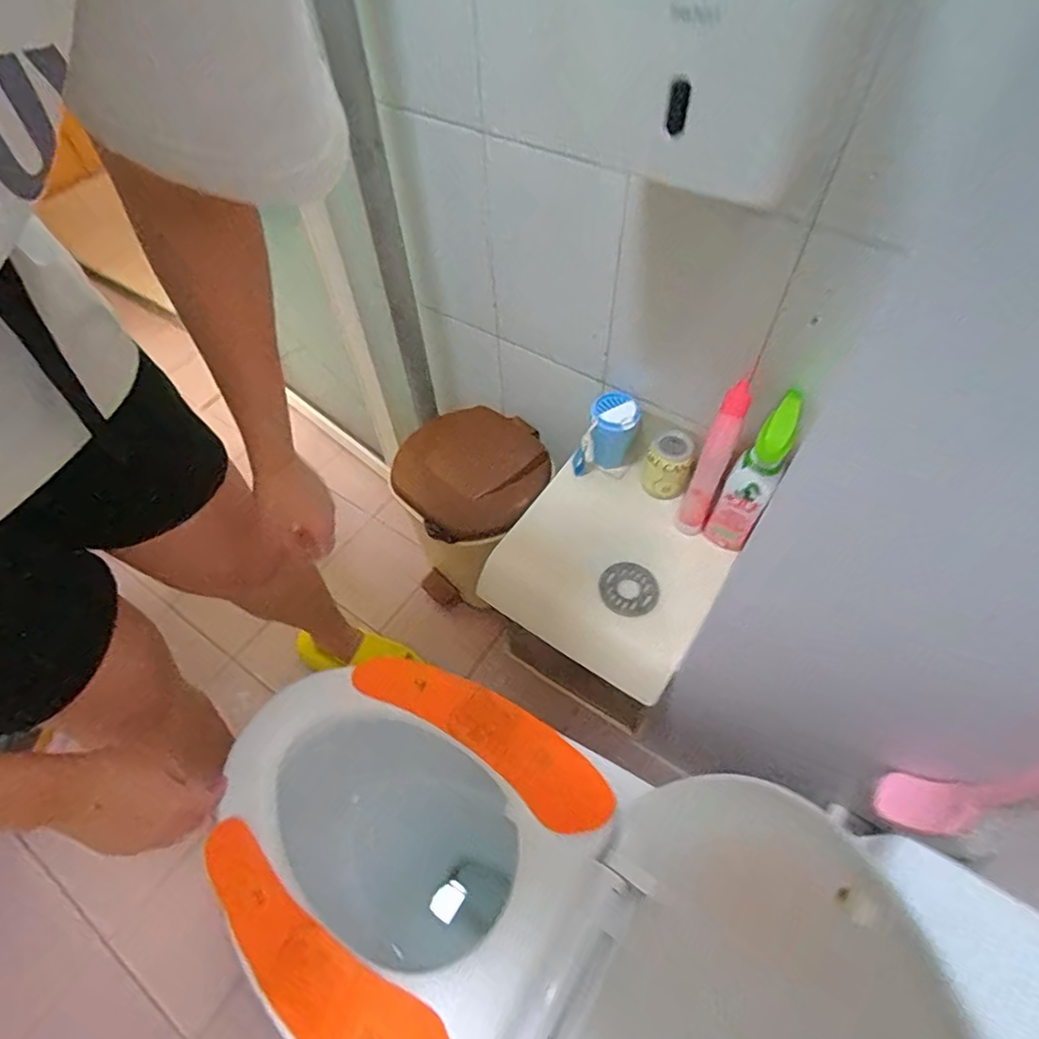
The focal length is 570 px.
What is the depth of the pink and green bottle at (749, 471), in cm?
75.2
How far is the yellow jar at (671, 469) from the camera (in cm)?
86.5
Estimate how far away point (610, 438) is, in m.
0.838
